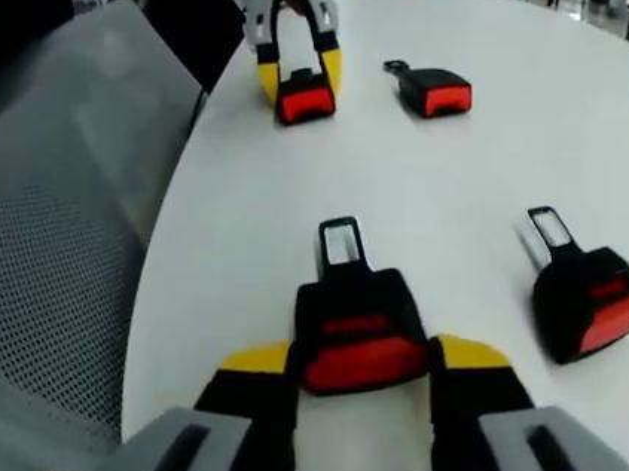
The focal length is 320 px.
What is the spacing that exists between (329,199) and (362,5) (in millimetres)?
902

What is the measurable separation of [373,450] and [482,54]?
48.0cm

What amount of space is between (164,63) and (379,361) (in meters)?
0.399

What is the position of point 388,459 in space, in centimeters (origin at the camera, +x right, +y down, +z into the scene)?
(2.5, 8.7, 9.6)

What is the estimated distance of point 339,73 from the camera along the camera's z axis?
281mm

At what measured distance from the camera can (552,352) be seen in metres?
0.103

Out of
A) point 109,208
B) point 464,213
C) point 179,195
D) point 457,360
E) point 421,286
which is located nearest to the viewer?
point 457,360

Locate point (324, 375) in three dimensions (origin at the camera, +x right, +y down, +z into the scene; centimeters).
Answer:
(0.3, 5.1, 10.7)

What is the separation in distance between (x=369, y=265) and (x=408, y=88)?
184mm

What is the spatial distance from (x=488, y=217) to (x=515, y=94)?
0.653ft

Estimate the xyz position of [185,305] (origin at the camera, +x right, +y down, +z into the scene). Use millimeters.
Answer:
(-72, 39, 161)

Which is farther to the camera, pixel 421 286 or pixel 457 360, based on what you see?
pixel 421 286

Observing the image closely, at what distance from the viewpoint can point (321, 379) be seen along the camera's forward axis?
107 millimetres

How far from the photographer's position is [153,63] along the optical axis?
30.4cm

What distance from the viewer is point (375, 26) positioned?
1.719 feet

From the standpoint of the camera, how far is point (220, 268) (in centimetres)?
17.5

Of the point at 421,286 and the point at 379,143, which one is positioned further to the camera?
the point at 379,143

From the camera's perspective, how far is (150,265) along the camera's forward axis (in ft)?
0.610

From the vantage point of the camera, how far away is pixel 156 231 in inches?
8.15

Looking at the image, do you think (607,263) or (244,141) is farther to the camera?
(244,141)

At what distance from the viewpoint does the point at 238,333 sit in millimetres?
146

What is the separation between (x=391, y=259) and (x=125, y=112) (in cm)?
27.3

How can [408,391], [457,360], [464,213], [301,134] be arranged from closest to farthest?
[457,360], [408,391], [464,213], [301,134]
